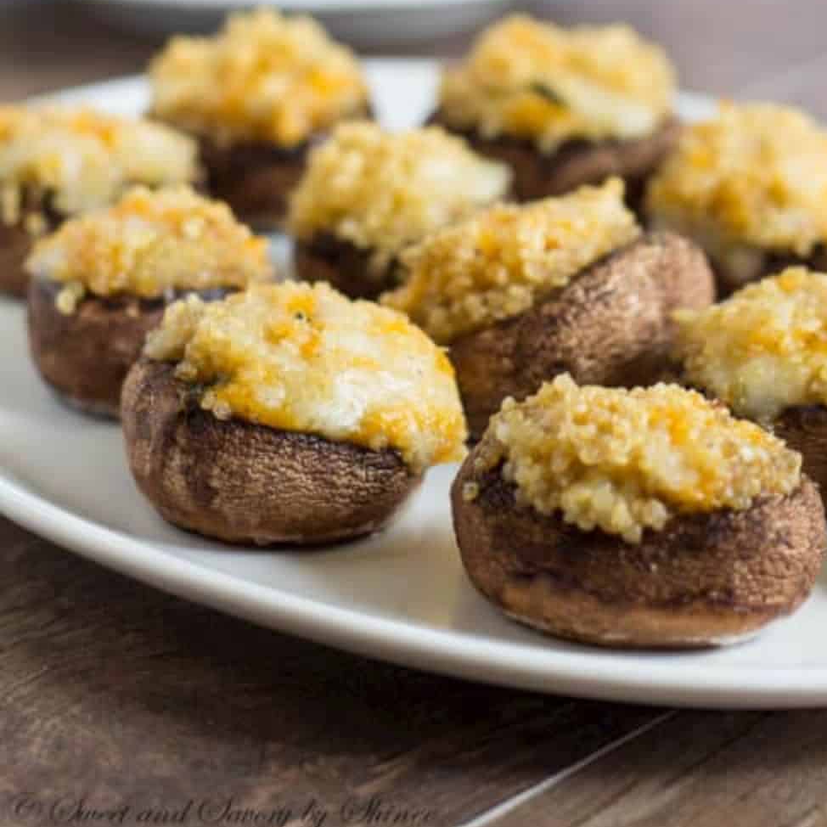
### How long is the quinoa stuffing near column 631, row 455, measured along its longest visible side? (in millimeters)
about 40mm

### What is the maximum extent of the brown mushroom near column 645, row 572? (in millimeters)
about 43mm

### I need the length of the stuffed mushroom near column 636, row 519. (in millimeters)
about 46mm

